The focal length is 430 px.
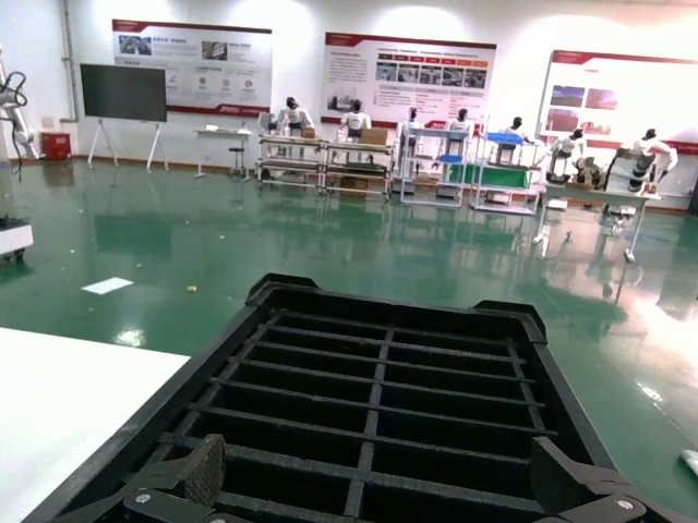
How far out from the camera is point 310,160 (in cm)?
622.8

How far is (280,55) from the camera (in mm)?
6340

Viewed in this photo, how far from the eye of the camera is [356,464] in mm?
322

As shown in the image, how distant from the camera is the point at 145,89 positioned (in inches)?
252.25

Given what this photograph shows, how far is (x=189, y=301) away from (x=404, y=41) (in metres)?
5.181

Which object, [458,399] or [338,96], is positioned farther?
[338,96]

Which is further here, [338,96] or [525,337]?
[338,96]

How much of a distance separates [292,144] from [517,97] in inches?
127.29

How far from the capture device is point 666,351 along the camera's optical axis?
2.447 meters

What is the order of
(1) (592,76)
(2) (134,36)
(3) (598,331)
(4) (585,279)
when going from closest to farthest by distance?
(3) (598,331) → (4) (585,279) → (1) (592,76) → (2) (134,36)

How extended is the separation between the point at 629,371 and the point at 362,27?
18.722 feet

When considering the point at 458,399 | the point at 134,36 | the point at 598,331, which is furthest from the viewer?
the point at 134,36

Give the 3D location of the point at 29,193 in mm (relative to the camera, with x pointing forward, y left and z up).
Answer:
(4688, 3565, 787)

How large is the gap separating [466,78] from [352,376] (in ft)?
21.081

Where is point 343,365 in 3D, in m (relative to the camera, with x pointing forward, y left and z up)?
(0.444, 0.009, -0.105)

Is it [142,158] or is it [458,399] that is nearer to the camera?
[458,399]

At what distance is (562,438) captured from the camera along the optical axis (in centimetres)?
33.8

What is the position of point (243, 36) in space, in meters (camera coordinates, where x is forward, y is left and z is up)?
(6.294, 1.596, 3.384)

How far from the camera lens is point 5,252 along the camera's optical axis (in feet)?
8.804

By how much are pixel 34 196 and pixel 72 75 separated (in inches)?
125.45

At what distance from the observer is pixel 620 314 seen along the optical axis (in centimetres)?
290.1

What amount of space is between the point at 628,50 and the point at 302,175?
15.435ft

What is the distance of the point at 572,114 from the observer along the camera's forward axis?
19.074 feet
